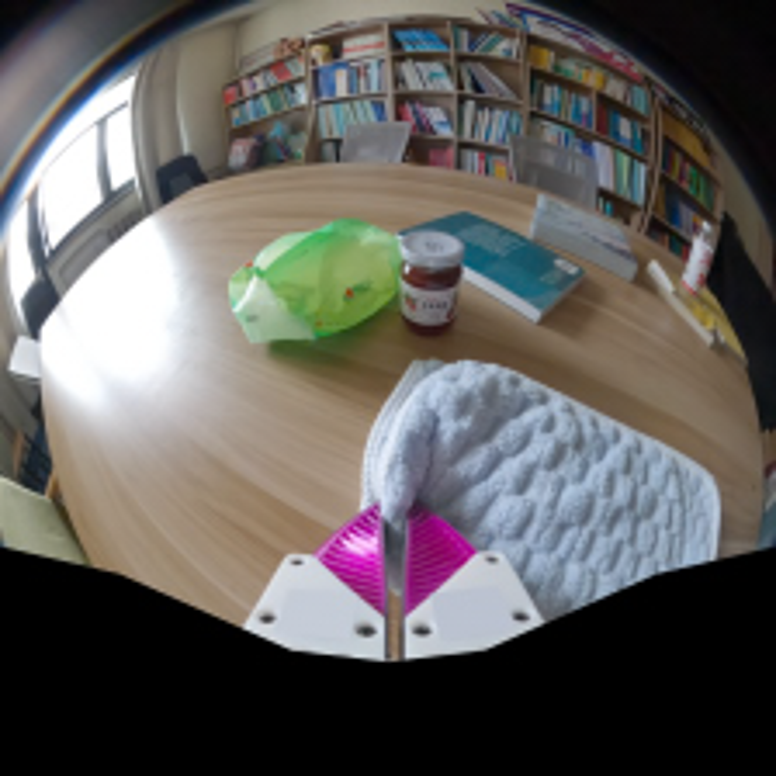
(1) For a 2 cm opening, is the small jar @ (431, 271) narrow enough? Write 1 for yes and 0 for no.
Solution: 0
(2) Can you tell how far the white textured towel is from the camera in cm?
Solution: approximately 15.1 cm
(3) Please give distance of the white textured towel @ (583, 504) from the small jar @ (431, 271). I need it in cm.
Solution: approximately 21.1 cm
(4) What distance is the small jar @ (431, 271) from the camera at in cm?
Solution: approximately 24.0 cm
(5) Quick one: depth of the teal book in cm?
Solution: approximately 34.3 cm
